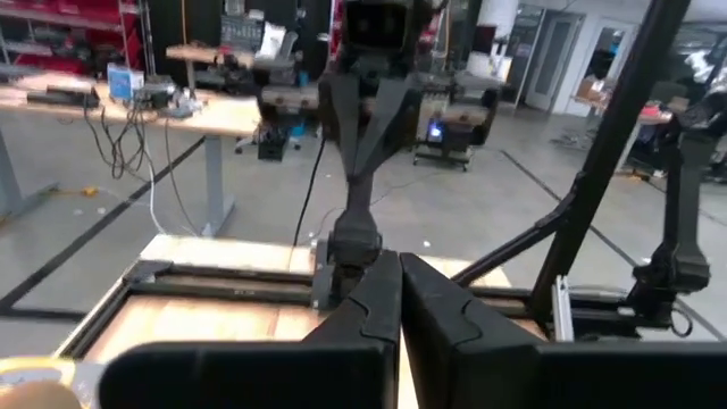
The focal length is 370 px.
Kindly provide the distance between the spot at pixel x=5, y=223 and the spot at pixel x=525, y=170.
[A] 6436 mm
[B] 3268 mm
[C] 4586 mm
C
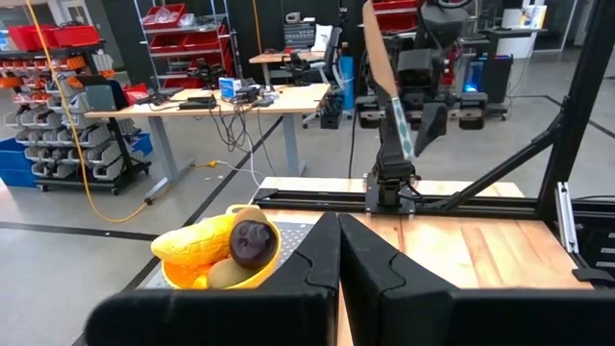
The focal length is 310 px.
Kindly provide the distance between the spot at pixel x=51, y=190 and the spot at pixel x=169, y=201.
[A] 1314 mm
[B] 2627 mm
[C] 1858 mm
A
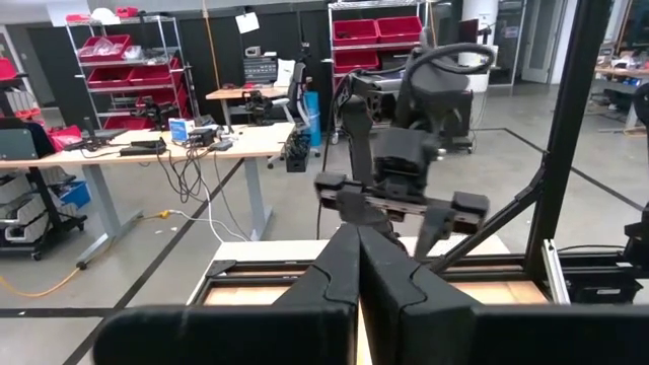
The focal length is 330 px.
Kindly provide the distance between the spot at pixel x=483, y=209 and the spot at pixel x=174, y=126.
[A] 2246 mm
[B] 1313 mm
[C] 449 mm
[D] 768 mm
A
